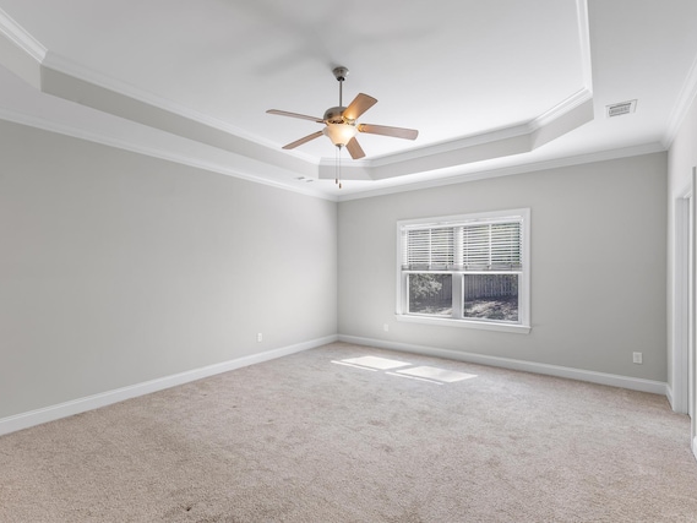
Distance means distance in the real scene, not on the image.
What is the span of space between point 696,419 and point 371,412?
2376mm

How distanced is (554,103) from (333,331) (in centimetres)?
455

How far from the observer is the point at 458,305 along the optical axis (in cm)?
535

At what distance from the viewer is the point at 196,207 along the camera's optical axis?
14.4 ft

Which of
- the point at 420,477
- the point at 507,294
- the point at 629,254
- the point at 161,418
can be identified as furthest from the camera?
the point at 507,294

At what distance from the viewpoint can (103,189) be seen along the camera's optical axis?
356cm

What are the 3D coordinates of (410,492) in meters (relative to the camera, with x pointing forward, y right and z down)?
(2.21, 0.37, 1.37)

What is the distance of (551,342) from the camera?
14.9ft

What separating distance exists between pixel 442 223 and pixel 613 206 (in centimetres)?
200

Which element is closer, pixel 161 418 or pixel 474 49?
pixel 474 49

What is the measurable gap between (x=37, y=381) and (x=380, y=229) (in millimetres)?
4589

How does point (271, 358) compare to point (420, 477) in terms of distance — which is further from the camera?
point (271, 358)

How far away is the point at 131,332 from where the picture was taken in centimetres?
378

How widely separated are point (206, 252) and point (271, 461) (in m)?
2.73

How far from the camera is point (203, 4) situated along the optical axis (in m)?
2.16

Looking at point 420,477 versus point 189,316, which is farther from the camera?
point 189,316

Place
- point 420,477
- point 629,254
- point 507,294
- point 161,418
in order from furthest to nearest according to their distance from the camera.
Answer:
point 507,294 → point 629,254 → point 161,418 → point 420,477

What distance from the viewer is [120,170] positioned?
3703 mm

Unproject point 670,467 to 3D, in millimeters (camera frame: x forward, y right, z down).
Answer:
(2513, 2133, 1365)

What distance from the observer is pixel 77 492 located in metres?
2.16

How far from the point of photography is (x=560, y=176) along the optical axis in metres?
4.50

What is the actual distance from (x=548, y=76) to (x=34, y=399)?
5.04 meters

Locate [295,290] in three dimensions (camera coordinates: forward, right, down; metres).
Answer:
(5.73, -0.82, 0.46)
